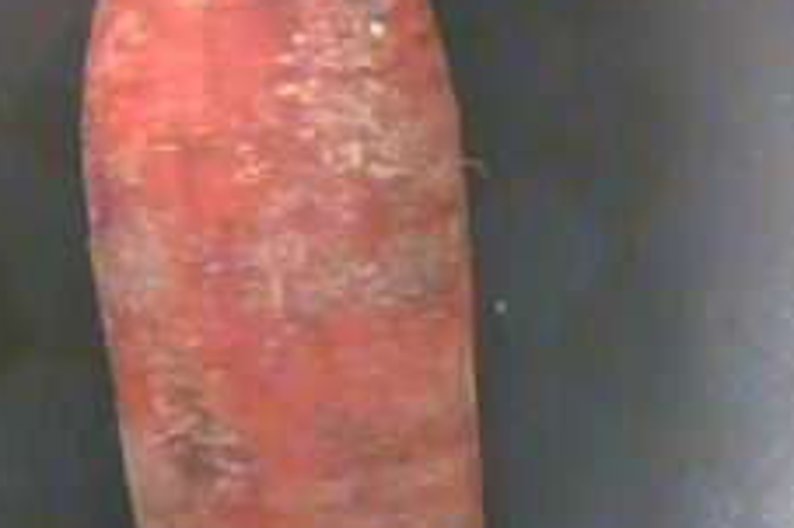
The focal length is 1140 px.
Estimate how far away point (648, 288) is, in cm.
10.3
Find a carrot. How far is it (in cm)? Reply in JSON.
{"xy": [285, 340], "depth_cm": 7.6}
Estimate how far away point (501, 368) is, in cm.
10.3
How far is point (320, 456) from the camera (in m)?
0.08
